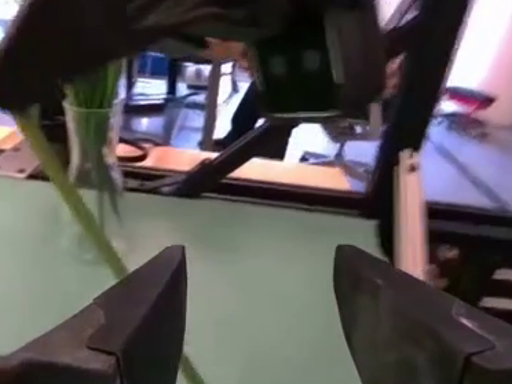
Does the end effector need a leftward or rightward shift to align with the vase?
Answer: Left.
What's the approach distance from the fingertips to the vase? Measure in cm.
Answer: I'd say 24.9 cm.
